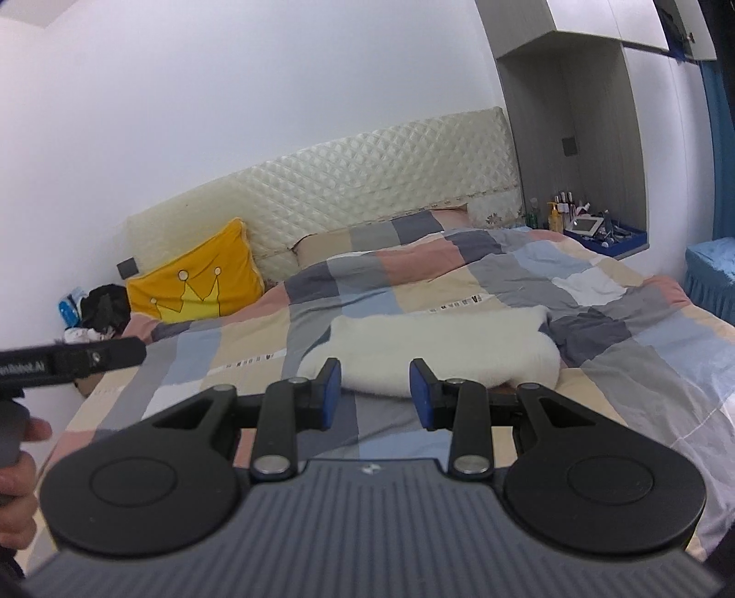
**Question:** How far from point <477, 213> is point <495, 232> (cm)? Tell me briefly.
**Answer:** Best guess: 26.2cm.

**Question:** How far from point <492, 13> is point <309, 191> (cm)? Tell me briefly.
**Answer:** Best guess: 116.6cm.

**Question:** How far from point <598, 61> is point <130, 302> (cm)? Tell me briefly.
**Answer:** Best guess: 233.2cm.

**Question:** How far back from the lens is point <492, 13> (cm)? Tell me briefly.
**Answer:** Looks like 107.6cm.

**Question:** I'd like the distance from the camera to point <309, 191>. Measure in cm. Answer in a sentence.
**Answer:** It's roughly 135.4cm from the lens.

